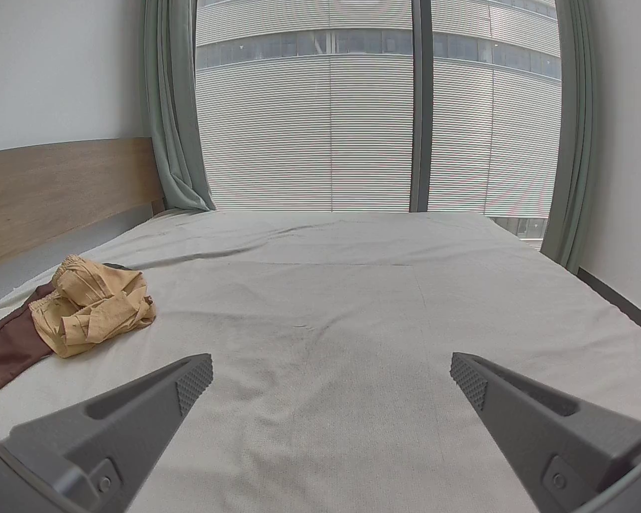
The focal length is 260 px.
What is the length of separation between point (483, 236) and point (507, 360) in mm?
737

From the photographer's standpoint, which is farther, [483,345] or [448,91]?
[448,91]

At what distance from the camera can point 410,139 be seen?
1358 millimetres

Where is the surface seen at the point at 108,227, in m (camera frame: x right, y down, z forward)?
(-1.106, -0.120, 1.113)

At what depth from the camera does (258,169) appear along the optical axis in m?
1.462

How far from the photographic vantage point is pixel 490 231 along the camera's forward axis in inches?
41.21

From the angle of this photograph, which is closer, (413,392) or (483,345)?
(413,392)

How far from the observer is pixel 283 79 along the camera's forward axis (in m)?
1.257

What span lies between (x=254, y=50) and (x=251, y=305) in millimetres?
1439

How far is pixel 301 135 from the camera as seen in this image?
1379 millimetres

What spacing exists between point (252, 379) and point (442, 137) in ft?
4.707

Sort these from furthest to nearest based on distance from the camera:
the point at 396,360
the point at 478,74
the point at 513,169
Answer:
the point at 513,169 > the point at 478,74 > the point at 396,360

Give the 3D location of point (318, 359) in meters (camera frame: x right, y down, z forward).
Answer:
(-0.005, 0.188, 0.457)

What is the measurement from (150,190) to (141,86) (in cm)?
65.9

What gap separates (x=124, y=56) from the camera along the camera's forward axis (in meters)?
1.009

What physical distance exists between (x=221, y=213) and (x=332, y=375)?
4.130 feet

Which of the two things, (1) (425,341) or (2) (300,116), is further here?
(2) (300,116)

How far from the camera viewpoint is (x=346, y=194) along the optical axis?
149.5 centimetres

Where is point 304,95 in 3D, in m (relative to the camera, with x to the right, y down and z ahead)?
(-0.097, -0.903, 1.291)

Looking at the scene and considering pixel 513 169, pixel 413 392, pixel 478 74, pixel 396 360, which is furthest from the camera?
pixel 513 169

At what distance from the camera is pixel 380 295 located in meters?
0.642

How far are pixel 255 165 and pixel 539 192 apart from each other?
5.845 feet

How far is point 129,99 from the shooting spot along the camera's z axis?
114.6 centimetres
